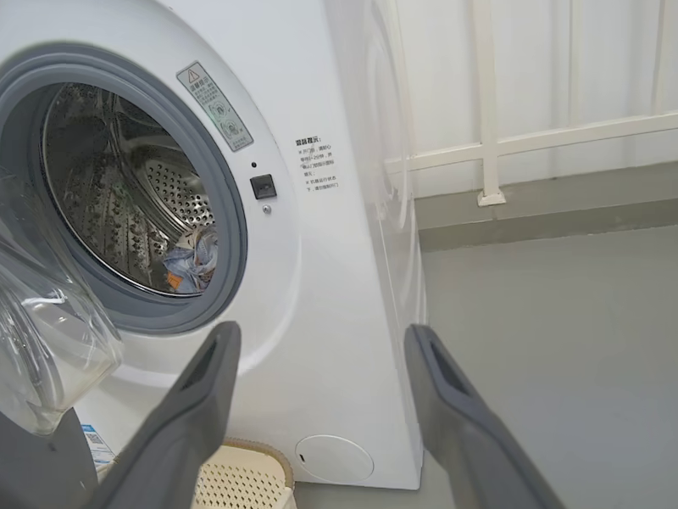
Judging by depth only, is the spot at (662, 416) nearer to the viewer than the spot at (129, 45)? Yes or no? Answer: No
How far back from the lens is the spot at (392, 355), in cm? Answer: Approx. 44.1 cm
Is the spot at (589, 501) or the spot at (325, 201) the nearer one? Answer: The spot at (325, 201)
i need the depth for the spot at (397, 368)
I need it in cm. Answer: Approx. 44.8 cm
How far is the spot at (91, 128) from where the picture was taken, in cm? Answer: Approx. 64.0 cm
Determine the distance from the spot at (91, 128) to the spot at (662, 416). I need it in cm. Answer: Approx. 96.3 cm
